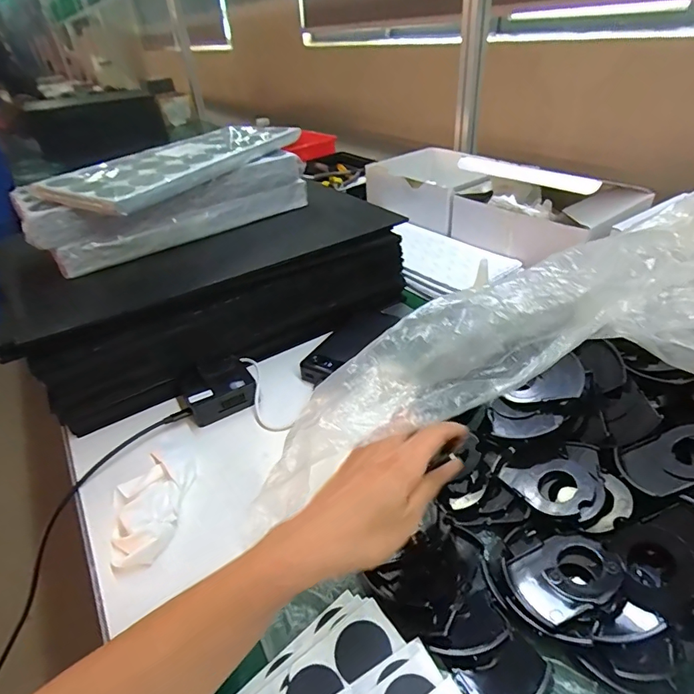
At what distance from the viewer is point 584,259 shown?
35.2 centimetres

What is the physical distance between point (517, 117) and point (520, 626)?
1.846m

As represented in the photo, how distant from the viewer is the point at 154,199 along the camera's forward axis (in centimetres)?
51.8

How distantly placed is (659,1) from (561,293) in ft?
4.913

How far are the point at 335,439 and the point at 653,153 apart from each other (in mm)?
1726

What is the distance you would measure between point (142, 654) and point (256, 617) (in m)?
0.072

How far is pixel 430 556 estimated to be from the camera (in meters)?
0.359

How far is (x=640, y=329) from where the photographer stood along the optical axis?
397 millimetres

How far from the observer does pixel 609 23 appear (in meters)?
1.427

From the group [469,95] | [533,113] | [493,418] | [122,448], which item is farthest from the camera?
[533,113]

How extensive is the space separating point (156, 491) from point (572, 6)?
1.881 metres

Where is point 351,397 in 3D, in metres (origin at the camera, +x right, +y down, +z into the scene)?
(0.003, 0.038, 0.337)

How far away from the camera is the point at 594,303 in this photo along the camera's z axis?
345 millimetres

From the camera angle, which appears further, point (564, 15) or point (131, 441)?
point (564, 15)

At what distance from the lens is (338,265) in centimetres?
60.8

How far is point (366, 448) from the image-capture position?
31.6 cm

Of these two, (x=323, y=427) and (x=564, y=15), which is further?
(x=564, y=15)

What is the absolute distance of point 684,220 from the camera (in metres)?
0.429

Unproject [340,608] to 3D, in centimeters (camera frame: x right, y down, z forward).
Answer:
(-0.5, 19.9, 33.9)

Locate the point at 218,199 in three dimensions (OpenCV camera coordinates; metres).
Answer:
(-0.178, -0.204, 0.617)

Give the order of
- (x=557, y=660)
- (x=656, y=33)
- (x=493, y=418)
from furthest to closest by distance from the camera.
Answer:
1. (x=656, y=33)
2. (x=493, y=418)
3. (x=557, y=660)

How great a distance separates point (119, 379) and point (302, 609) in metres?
0.320
